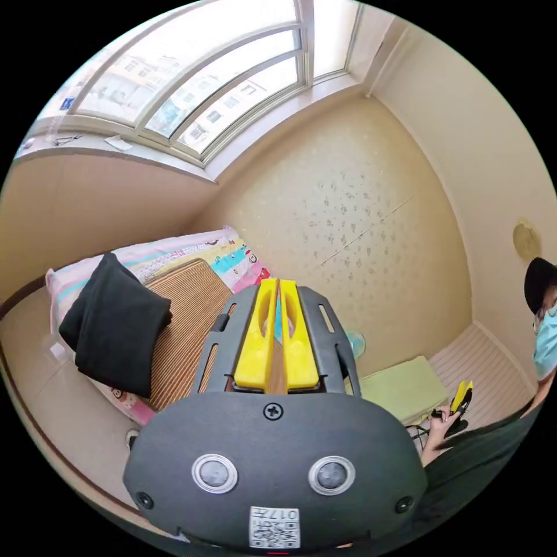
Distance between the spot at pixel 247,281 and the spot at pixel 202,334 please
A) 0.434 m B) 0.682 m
B) 0.682 m
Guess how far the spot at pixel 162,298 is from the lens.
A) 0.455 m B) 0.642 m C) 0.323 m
A) 0.455 m
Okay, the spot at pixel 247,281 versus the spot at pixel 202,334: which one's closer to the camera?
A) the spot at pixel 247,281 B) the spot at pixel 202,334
B) the spot at pixel 202,334
